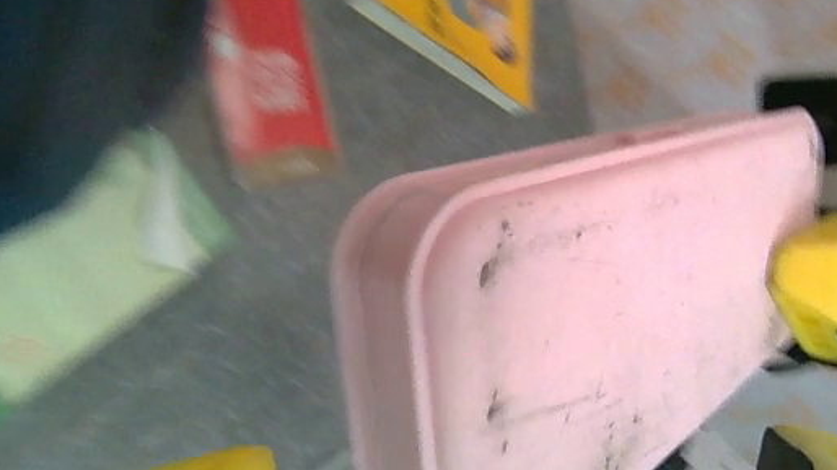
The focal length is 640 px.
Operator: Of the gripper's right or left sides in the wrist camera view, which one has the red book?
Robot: Left.
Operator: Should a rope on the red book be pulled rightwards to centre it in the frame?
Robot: Yes.
